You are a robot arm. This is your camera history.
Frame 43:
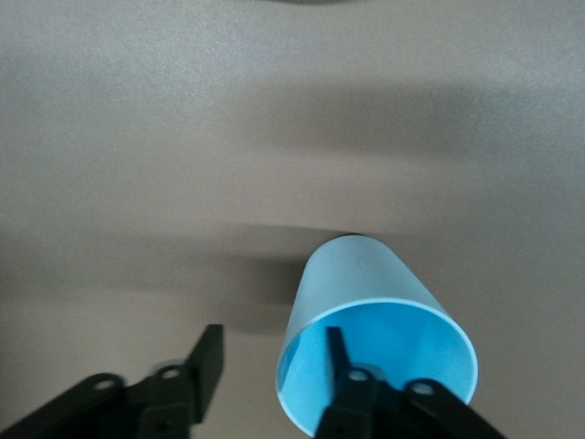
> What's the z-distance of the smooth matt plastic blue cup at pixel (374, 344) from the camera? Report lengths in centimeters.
19.7 centimetres
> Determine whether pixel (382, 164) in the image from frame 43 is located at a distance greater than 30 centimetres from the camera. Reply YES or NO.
NO
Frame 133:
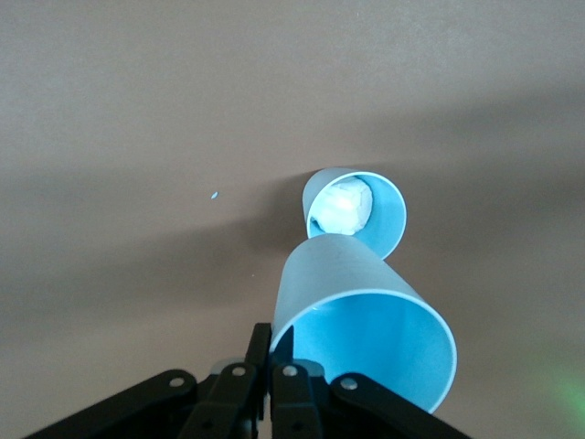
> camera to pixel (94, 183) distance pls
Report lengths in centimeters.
30.4 centimetres
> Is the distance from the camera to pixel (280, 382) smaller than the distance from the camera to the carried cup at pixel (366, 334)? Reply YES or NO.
YES
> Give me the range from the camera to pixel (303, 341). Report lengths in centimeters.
20.0 centimetres
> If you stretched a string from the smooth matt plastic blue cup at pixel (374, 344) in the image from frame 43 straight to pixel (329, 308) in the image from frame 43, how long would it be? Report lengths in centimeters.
8.5 centimetres
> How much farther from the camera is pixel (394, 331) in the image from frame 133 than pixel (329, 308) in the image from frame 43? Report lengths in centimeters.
6.2 centimetres
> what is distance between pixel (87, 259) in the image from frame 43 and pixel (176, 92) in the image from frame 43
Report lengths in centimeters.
11.6 centimetres
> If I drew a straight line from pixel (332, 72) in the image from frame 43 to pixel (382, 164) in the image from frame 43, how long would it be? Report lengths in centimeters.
5.3 centimetres
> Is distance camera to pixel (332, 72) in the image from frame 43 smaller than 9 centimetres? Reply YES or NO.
NO
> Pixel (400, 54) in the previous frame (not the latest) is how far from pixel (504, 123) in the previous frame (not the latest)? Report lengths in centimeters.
6.4 centimetres
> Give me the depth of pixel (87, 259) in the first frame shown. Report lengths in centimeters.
21.4 centimetres
